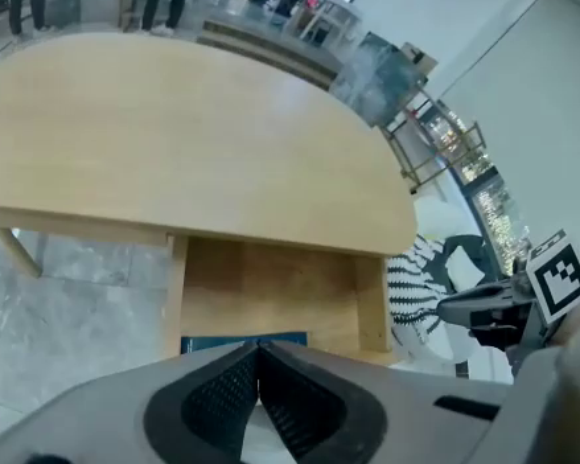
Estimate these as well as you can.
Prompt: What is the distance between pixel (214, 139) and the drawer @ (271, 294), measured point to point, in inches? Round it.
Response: About 9 in

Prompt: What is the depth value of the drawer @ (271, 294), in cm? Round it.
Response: About 29 cm

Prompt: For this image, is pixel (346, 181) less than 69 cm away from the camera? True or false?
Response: True

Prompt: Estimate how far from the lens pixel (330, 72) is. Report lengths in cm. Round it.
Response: About 205 cm

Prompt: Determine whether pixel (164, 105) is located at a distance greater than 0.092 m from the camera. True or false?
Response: True

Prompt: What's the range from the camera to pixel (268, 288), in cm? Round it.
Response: About 29 cm

